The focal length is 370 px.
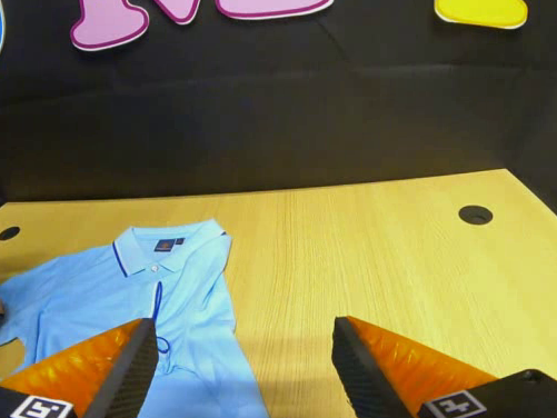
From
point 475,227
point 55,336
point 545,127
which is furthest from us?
point 545,127

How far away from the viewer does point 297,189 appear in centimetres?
60.8

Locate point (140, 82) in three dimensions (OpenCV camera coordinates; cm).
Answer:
(-19.7, -20.4, 45.6)

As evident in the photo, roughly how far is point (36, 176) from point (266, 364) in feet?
1.899

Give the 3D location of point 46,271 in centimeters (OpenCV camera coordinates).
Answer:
(-34.8, 12.1, 45.7)

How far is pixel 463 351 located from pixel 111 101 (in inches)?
22.50

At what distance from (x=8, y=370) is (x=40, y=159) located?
1.438 ft

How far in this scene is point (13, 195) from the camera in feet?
2.031

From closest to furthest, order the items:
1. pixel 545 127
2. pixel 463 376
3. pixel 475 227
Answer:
pixel 463 376 → pixel 475 227 → pixel 545 127

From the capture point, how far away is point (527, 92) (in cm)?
46.1

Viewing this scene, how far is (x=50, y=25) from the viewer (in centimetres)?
36.9

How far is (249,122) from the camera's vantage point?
20.36 inches

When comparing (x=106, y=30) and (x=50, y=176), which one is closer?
(x=106, y=30)

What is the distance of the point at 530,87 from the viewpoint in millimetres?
453

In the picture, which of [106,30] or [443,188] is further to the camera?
[443,188]

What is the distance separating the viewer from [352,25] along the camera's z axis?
40.8cm

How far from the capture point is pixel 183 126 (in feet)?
1.694

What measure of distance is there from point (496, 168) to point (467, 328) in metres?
0.421

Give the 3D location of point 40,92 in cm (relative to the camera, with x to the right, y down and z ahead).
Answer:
(-37.6, -20.1, 44.8)

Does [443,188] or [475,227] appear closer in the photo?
[475,227]

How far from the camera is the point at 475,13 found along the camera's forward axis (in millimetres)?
381

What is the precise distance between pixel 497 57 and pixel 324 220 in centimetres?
39.1

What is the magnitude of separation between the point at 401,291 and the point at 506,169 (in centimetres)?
41.7
